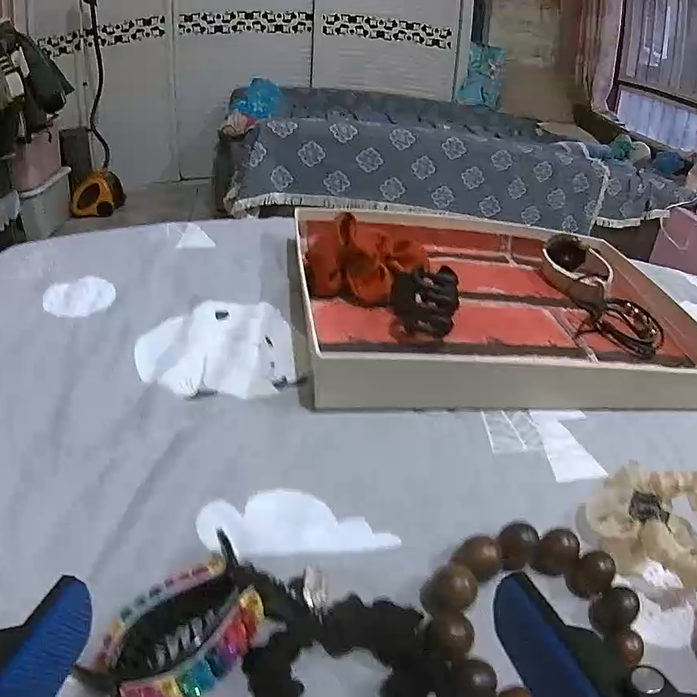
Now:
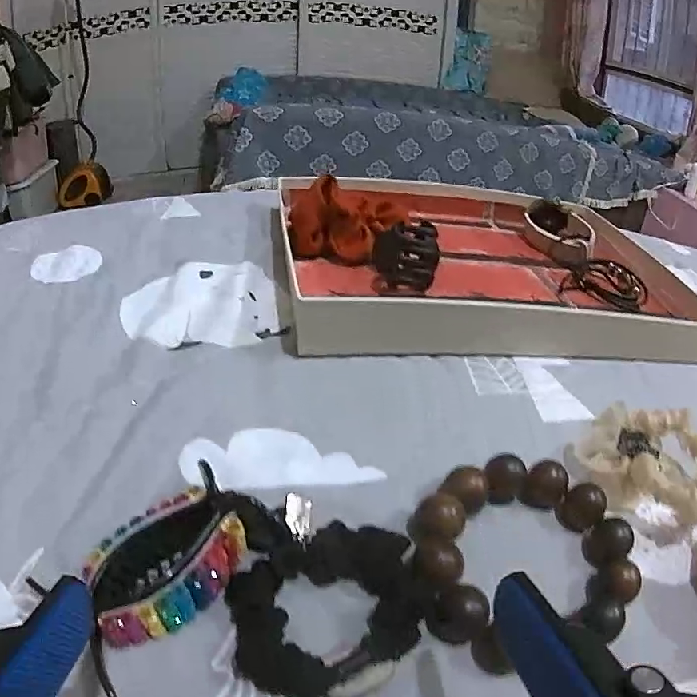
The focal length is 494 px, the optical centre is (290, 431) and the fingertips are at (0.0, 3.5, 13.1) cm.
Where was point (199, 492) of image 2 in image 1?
[218, 565]
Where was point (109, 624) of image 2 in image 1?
[131, 695]
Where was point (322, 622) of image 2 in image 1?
[336, 693]
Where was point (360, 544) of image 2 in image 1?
[375, 620]
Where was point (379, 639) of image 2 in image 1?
out of view
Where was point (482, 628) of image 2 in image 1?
out of view
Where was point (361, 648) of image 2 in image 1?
out of view
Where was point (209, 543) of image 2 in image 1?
[229, 619]
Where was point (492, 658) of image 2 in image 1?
out of view
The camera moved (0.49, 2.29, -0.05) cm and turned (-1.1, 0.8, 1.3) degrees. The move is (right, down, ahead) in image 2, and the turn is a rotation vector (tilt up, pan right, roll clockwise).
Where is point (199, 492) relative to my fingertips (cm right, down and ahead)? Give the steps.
In image 1: (218, 565)
Lens distortion: small
Corrected for the turn = (218, 565) rotated by (1.1, -0.8, -1.3) degrees = (214, 557)
Shift in y = 557 - 492 = 65 px
Pixels from centre = 557 - 431 = 126 px
Depth = (focal length × move down - pixels from centre × move ahead) / shift = (494 × 2.29 - 126 × (-0.05)) / 65 = (1131.26 - (-6.3)) / 65 = 1137.56 / 65 = 17.5 cm
Right of the camera = (x - centre x) × depth / focal length = (199 - 290) × 17.5 / 494 = -3.2 cm
Down from the camera = (y - centre y) × depth / focal length = (492 - 431) × 17.5 / 494 = 2.2 cm
From the fingertips = (right, down, depth) - fingertips = (-3.2, 2.2, 17.5) - (0.0, 3.5, 13.1) = (-3.2, -1.3, 4.4) cm
Is that point where the fingertips would close? no
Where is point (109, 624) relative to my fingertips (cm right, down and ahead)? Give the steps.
In image 1: (131, 695)
Lens distortion: too large to triangulate
Depth ≈ 13.9 cm
Right of the camera ≈ -5.7 cm
Down from the camera ≈ 6.0 cm
From the fingertips = (right, down, depth) - fingertips = (-5.7, 6.0, 13.9) - (0.0, 3.5, 13.1) = (-5.7, 2.5, 0.8) cm
Is that point where the fingertips would close? no
